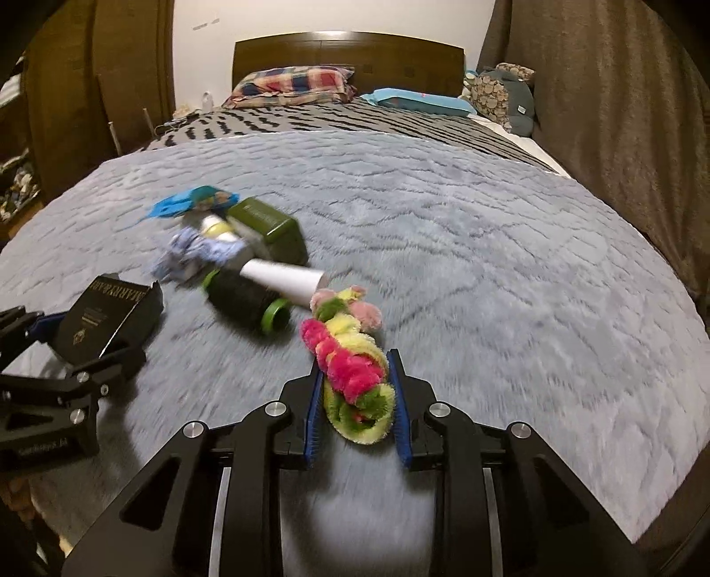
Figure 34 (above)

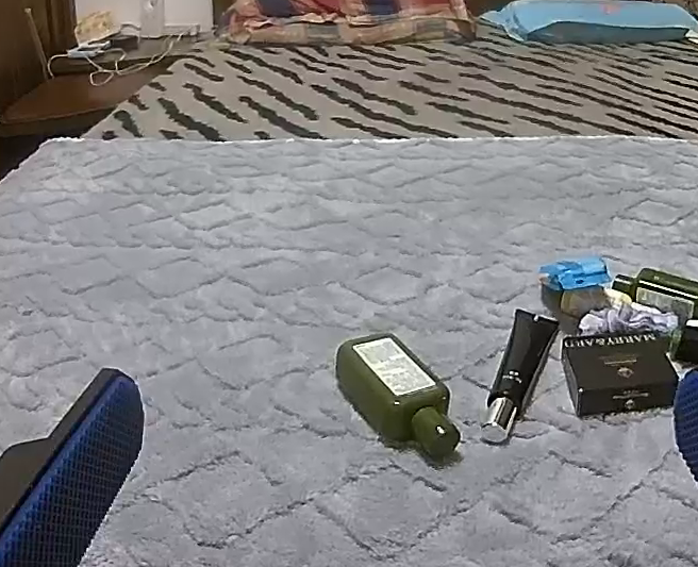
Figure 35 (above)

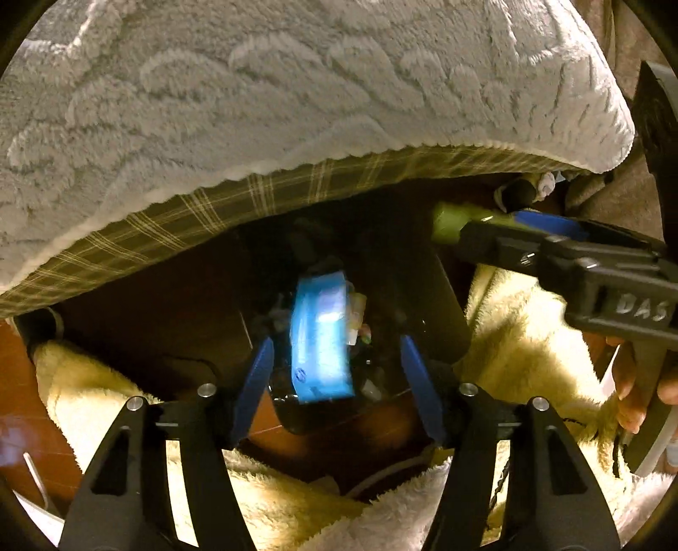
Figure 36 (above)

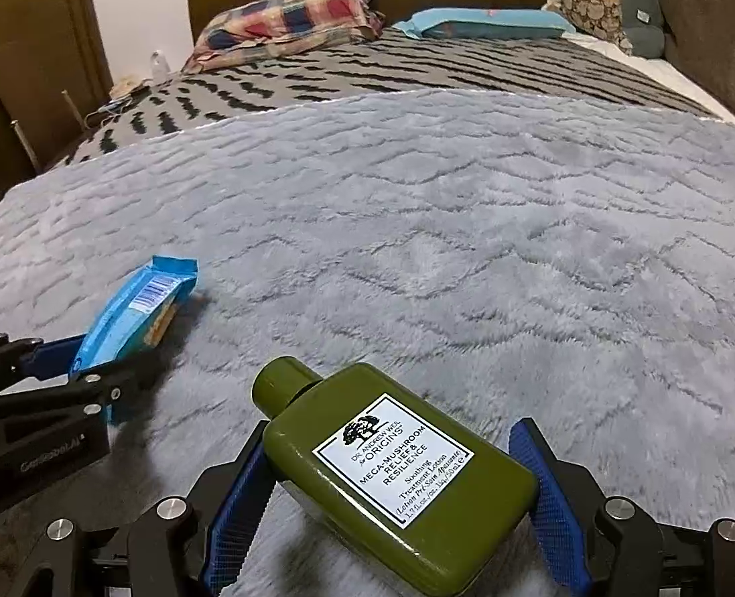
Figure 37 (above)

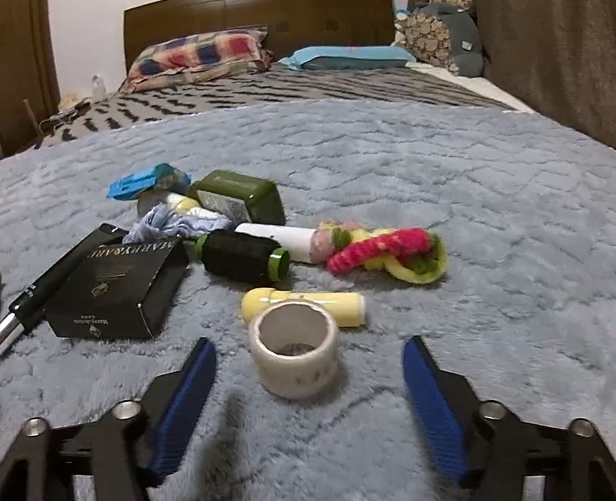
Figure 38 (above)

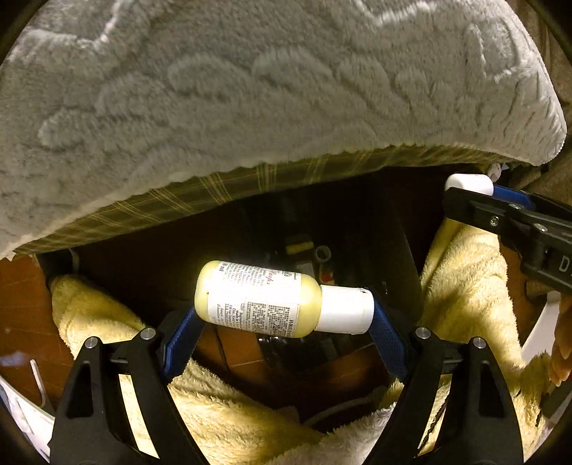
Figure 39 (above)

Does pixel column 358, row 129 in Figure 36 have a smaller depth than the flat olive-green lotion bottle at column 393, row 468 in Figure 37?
no

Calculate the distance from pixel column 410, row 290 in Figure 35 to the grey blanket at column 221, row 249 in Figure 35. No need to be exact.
8 inches

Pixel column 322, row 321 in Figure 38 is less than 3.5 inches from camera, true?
no

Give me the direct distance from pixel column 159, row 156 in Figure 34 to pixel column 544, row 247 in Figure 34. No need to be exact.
28 inches

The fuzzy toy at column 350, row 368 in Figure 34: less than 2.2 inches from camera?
no

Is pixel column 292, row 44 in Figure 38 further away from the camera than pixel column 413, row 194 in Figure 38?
yes

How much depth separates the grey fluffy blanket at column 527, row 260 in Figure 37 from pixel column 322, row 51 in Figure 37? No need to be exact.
35 inches

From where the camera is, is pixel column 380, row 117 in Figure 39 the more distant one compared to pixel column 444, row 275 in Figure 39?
no

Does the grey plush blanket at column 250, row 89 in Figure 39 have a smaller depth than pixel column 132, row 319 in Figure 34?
yes

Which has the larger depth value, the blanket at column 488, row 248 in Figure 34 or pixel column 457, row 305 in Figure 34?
the blanket at column 488, row 248 in Figure 34

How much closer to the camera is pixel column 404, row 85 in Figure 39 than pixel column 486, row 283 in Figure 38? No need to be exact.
4 inches

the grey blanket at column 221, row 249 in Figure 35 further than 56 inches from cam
no

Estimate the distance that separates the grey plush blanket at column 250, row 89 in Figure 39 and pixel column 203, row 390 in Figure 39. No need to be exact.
12 inches

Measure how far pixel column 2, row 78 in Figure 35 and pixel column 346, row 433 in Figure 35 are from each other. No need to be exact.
60 inches

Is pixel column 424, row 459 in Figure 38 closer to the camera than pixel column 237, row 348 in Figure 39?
yes

